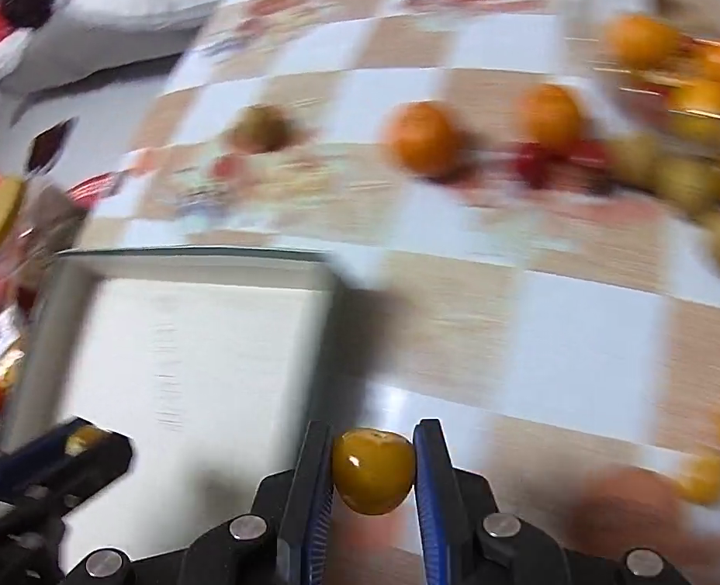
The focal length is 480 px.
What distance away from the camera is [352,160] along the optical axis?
260mm

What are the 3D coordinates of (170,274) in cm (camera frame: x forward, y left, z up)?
(26.0, 11.0, 1.1)

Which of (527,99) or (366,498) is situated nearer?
(366,498)

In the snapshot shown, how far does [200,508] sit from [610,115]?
0.29m

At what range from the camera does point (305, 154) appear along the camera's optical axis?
10.84 inches

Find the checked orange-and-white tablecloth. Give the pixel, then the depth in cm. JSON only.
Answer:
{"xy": [538, 314], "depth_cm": 19.1}

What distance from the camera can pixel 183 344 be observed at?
0.24 meters

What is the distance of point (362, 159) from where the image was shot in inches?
10.17

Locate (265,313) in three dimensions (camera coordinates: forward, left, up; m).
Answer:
(0.235, 0.047, -0.010)

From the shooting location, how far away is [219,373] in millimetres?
229

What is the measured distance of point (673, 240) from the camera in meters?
0.18

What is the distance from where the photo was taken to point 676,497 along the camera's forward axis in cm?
14.0

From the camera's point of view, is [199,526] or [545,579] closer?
[545,579]

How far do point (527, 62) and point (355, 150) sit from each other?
0.12 m

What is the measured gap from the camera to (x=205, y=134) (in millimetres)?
321

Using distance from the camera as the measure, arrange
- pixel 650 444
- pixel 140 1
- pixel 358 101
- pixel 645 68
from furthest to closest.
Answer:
pixel 140 1, pixel 358 101, pixel 645 68, pixel 650 444

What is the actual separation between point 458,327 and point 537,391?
0.04 meters

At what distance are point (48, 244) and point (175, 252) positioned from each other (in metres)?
0.41
